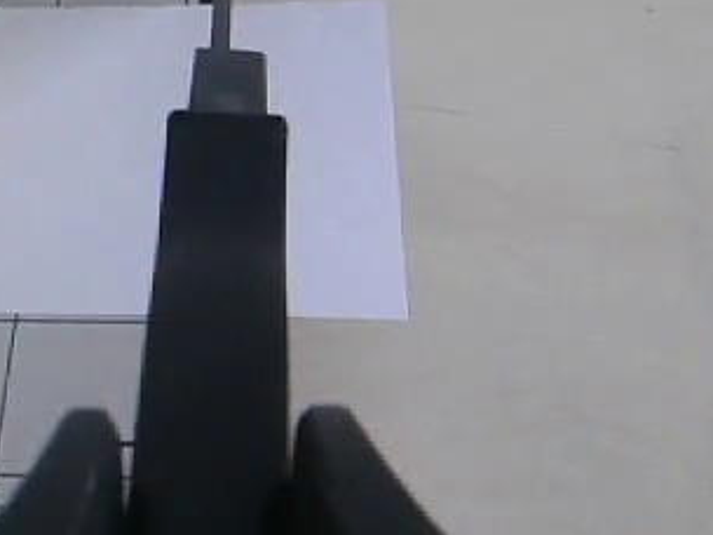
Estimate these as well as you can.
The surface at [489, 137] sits 0.374 m from the camera.
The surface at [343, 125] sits 0.324 m from the camera.
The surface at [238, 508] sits 0.101 m from the camera.
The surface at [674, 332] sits 0.344 m from the camera.
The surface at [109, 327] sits 0.288 m from the camera.
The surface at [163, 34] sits 0.338 m from the camera.
